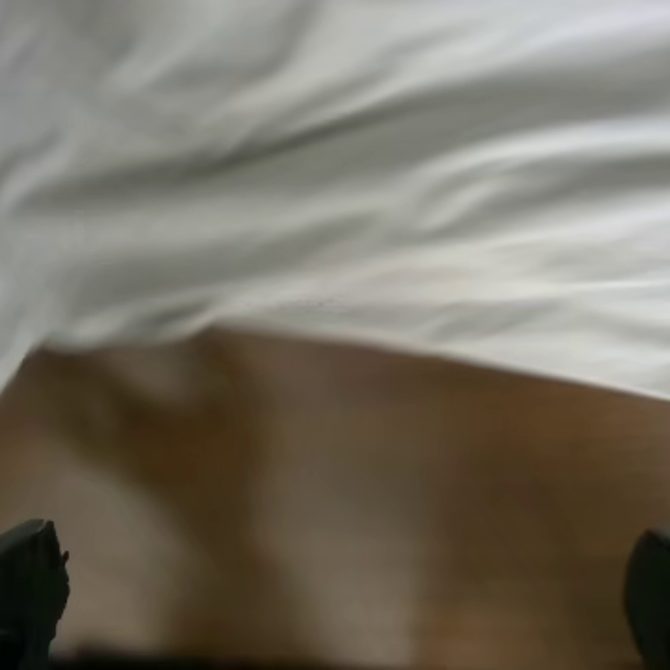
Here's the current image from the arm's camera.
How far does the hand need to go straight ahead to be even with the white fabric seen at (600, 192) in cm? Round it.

17 cm

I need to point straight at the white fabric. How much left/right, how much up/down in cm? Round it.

10 cm right, then 2 cm up

